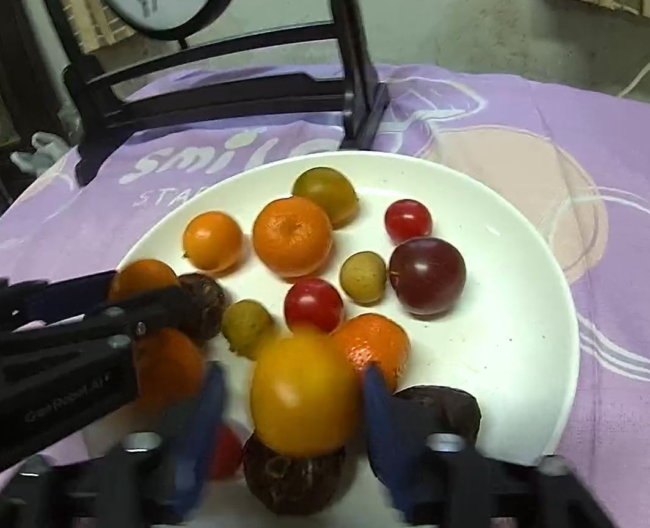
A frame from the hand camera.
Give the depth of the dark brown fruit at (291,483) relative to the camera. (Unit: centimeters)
It's about 12.0 centimeters away.

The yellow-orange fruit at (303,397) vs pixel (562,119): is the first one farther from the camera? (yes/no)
no

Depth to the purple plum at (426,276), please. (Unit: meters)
That's 0.170 meters.

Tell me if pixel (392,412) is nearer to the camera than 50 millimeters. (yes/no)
no

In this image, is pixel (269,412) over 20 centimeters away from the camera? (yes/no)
no

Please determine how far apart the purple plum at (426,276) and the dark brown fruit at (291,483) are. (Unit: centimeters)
Around 10.6 centimeters.

